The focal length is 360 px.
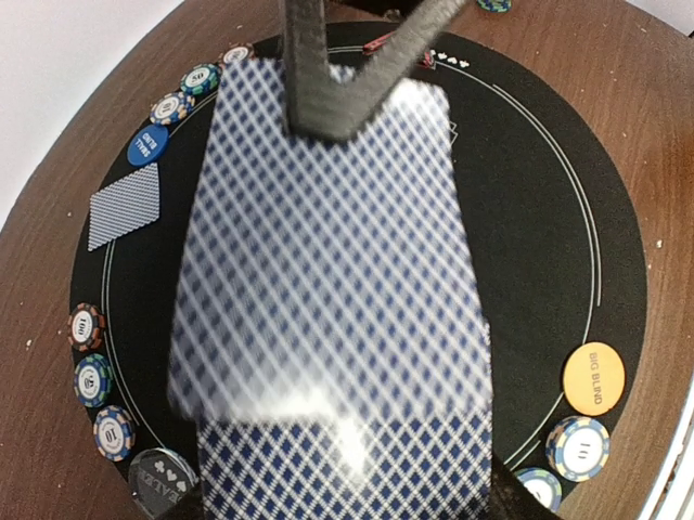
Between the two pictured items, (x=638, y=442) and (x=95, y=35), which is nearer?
(x=638, y=442)

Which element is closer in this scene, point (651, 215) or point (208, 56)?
point (651, 215)

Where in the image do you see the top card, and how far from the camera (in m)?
(325, 249), 0.066 m

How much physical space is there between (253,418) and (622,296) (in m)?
0.258

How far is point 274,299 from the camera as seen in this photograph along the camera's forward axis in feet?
0.224

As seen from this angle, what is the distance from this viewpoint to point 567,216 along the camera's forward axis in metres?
0.235

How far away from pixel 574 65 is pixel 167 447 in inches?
19.26

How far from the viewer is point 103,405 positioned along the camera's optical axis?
0.750ft

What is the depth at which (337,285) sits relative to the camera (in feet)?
0.233

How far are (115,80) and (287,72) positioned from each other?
1.443 feet

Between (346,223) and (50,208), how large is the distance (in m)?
0.414

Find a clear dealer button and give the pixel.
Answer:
(163,477)

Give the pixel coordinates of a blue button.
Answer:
[149,144]

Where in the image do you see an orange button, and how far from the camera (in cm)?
[594,377], 19.7 cm

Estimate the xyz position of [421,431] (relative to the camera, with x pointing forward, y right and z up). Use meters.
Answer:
(0.064, 0.012, -0.031)

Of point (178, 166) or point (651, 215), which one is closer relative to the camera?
point (651, 215)

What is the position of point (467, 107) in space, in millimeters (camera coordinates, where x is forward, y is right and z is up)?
(271, 92, 134)

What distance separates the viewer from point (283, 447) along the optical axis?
2.37 inches

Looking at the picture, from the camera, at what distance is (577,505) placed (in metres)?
0.178

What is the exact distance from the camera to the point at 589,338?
208mm

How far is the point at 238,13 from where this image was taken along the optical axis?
1.168 ft
